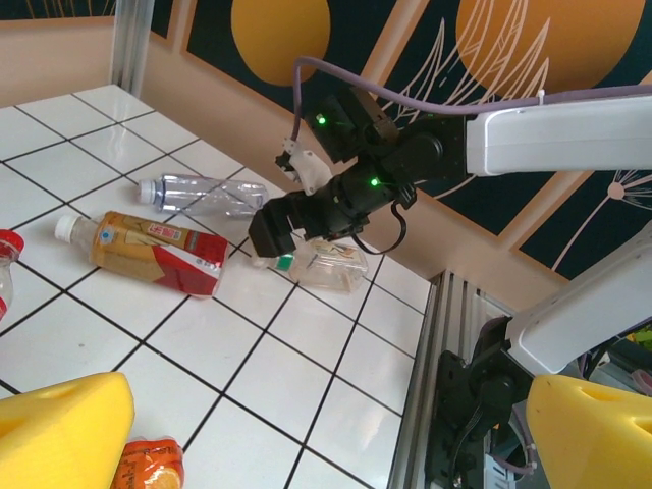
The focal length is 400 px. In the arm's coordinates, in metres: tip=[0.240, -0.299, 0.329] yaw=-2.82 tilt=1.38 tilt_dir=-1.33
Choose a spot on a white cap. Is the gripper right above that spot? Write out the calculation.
White cap: pixel (66, 221)
Going straight down, the gripper lands: below the image
Error right in the image ≈ -0.194 m
Error up in the image ≈ 0.305 m
Image right, in the arm's axes = (cos(yaw), sin(yaw)) = (cos(-2.82), sin(-2.82)) = (-0.949, -0.316)
Image up, in the arm's axes = (-sin(yaw), cos(yaw)) = (0.316, -0.949)
Move = error right × image right + error up × image up = -0.194 × (-0.949, -0.316) + 0.305 × (0.316, -0.949) = (0.280, -0.228) m
New position = tip + move = (0.240, -0.299) + (0.280, -0.228) = (0.520, -0.527) m
Length of the move = √(0.280² + (-0.228)²) = 0.361 m
Lined up (within 0.02 m)? 0.361 ≥ 0.02, so no
